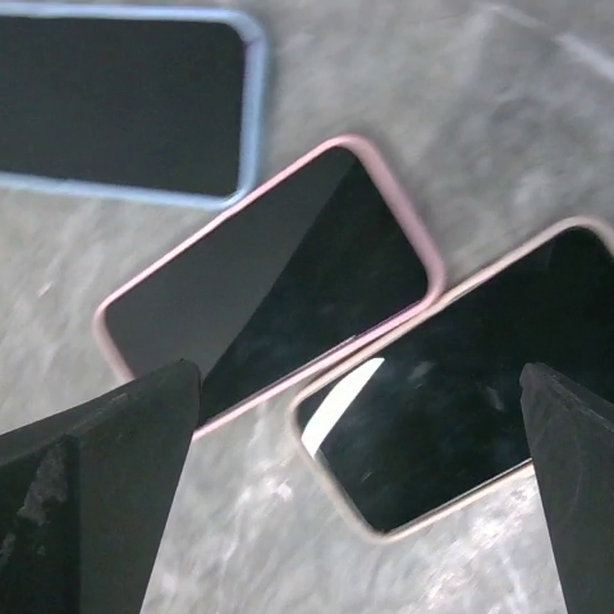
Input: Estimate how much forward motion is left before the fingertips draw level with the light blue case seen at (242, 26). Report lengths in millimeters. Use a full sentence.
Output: Ignoring sideways offset, the light blue case seen at (242, 26) is ahead of the fingertips along the gripper's pointing direction by 138 millimeters.
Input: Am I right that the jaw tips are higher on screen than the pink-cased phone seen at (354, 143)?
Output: No.
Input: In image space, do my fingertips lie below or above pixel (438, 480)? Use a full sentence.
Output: In the picture, the fingertips are above pixel (438, 480).
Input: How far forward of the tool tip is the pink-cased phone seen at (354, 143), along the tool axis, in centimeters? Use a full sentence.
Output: Moving straight along its axis, the tool tip reaches the level of the pink-cased phone seen at (354, 143) after 10.1 centimeters.
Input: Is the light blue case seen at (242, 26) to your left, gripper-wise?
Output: Yes
